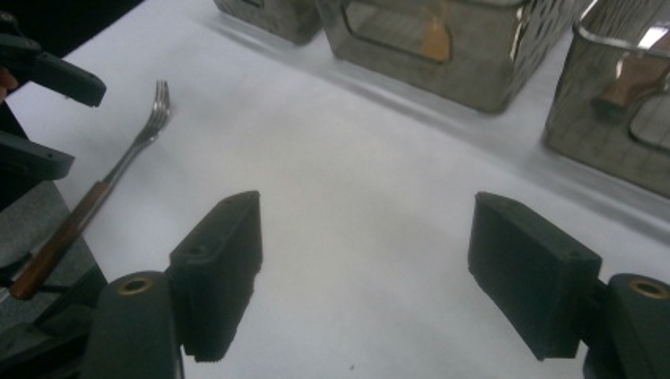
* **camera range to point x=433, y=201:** 0.204 m
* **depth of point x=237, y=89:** 0.308 m
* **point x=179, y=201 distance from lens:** 0.259 m
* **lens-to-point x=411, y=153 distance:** 0.224 m
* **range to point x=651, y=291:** 0.062 m
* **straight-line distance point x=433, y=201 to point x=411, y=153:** 0.037 m
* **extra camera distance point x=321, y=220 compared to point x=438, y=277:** 0.036 m
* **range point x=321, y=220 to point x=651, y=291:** 0.169 m
